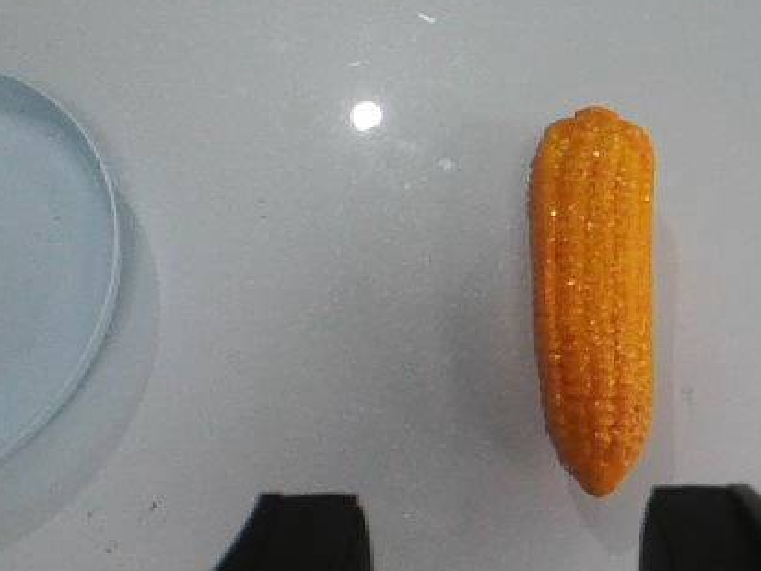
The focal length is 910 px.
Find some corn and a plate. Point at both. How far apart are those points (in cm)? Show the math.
Corn: at (594, 159), depth ~ 31.6 cm
Plate: at (8, 209), depth ~ 37.6 cm
Gap across the image ~ 23.4 cm
Depth gap = 37.6 - 31.6 = 6.0 cm
Distance = sqrt(gap across the image**2 + depth gap**2) = sqrt(23.4**2 + 6.0**2) = 24.2 cm
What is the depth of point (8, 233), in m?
0.373
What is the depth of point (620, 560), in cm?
31.7
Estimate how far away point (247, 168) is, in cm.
37.4
